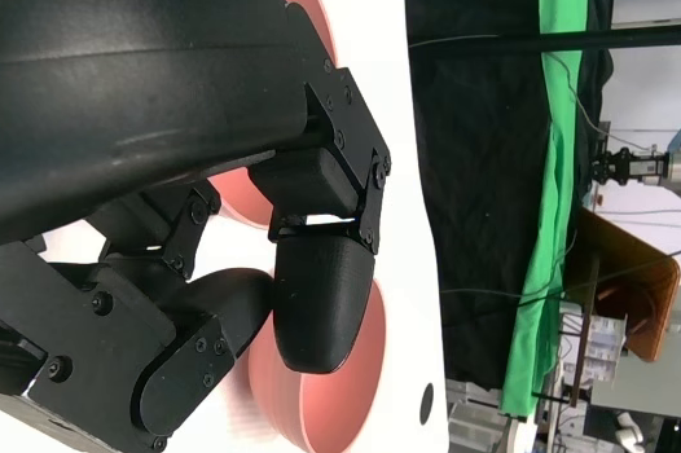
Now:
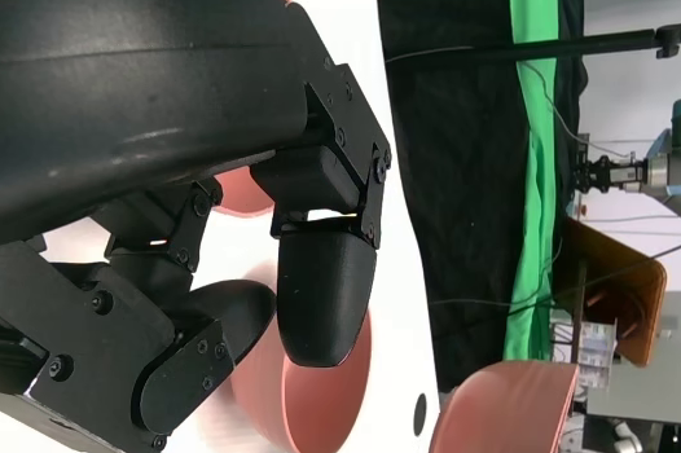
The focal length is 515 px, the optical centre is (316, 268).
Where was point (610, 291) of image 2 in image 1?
[622, 286]
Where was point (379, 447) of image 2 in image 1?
[387, 436]
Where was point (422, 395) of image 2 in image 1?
[430, 384]
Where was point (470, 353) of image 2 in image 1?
[478, 343]
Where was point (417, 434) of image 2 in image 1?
[423, 423]
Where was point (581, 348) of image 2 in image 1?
[590, 342]
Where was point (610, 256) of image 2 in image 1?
[624, 251]
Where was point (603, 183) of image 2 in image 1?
[622, 175]
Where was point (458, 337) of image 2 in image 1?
[467, 325]
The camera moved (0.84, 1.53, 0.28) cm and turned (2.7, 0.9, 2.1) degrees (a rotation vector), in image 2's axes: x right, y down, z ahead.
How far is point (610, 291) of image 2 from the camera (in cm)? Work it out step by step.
In image 1: (622, 286)
Lens distortion: small
Corrected for the turn = (622, 286) rotated by (-2.7, -0.9, -2.1) degrees = (613, 299)
Shift in y = 299 - 291 = 8 px, too small to triangulate
Depth by eye ≈ 113.8 cm
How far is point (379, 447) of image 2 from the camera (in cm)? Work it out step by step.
In image 1: (387, 436)
Lens distortion: small
Corrected for the turn = (387, 436) rotated by (-2.7, -0.9, -2.1) degrees = (387, 460)
Shift in y = 460 - 447 = 13 px
Pixels from centre = 460 - 268 = 192 px
Depth = (focal length × move down - pixels from centre × move ahead) / shift = (515 × 1.53 - 192 × 0.28) / 13 = (787.95 - 53.76) / 13 = 734.19 / 13 = 56.5 cm
